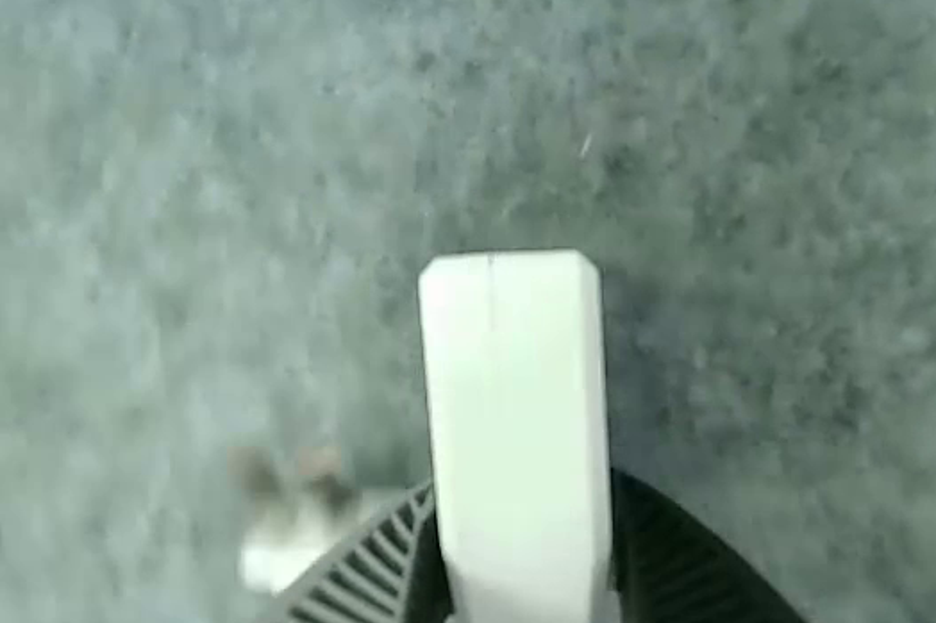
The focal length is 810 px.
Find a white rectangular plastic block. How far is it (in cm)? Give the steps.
Location: (511, 320)
Edge pixels: (435, 468), (608, 459)
Span in the image = sqrt((608 - 435)**2 + (468 - 459)**2) = 173 px
Real span ~ 2.1 cm
Distance from the camera = focal length * real span / span in the image = 810 * 2.1 / 173 = 9.8 cm
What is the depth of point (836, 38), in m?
0.105
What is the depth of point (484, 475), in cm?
9.8
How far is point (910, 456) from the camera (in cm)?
11.8
